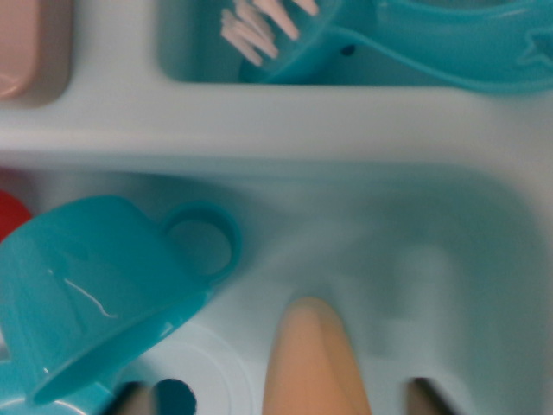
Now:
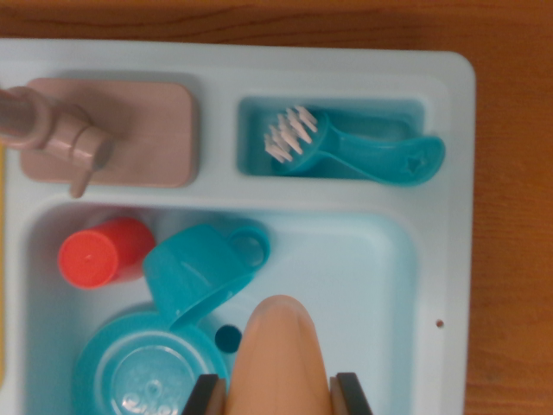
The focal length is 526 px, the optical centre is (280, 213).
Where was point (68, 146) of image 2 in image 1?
out of view
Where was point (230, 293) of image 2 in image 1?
[169, 323]
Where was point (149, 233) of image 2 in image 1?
[28, 214]
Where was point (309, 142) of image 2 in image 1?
[313, 12]
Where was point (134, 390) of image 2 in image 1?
out of view
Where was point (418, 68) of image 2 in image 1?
out of view
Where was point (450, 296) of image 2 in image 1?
out of view
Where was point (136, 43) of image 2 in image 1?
out of view
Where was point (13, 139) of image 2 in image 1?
out of view
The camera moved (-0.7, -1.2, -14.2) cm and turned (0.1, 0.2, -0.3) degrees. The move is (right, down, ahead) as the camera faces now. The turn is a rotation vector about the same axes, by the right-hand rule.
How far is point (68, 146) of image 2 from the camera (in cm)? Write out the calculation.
In image 1: out of view, so can't triangulate
Depth by eye ~ 21.6 cm
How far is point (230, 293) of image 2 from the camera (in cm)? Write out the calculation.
In image 1: (169, 323)
Lens distortion: small
With the camera's turn undone = (169, 323) rotated by (-0.1, -0.2, 0.3) degrees = (166, 323)
Disparity in x = 166 - 230 = -64 px
Pixels from centre = 166 - 280 = -114 px
Depth = (focal length * move right - pixels from centre * move ahead) / disparity = (526 * (-0.7) - (-114) * (-14.2)) / (-64) = (-368.2 - 1618.8) / (-64) = -1987 / (-64) = 31.0 cm
